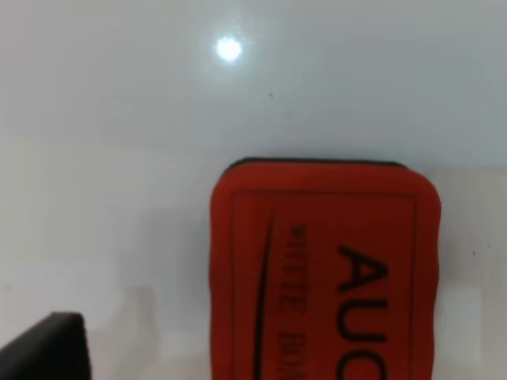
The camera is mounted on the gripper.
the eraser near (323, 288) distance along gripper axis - 3.5 centimetres
